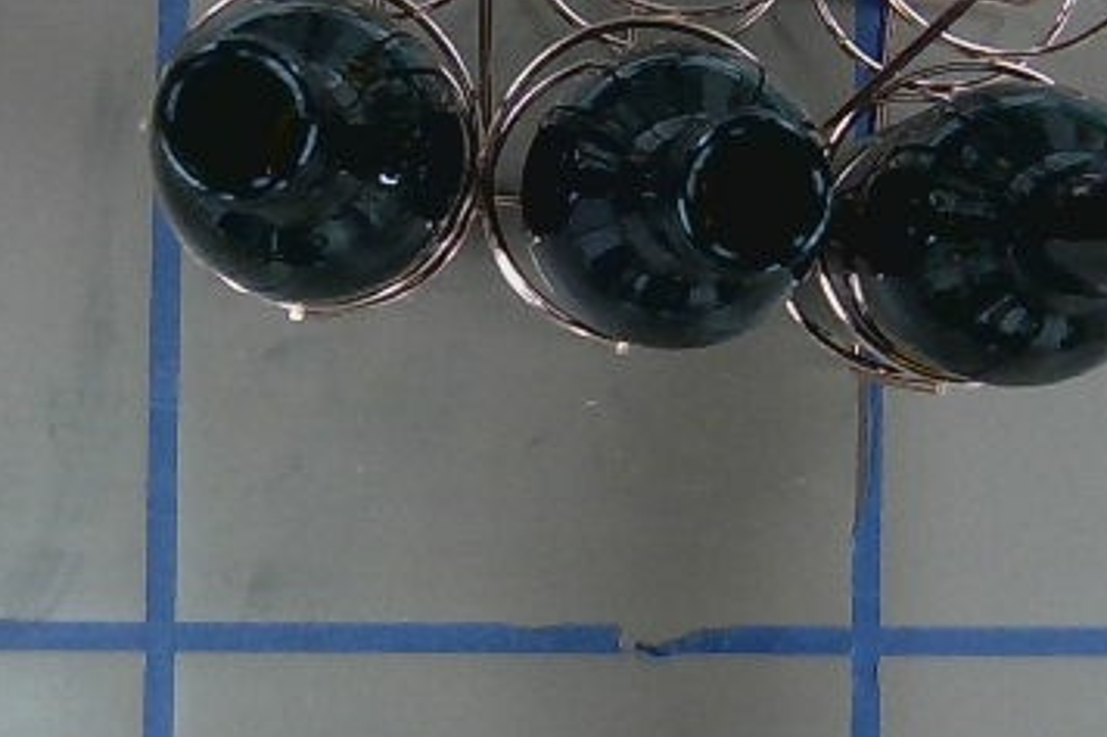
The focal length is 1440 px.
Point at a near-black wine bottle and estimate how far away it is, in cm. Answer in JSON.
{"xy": [315, 160], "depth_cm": 23.2}
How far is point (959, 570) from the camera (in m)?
0.49
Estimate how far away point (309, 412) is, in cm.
48.2
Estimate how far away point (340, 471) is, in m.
0.48
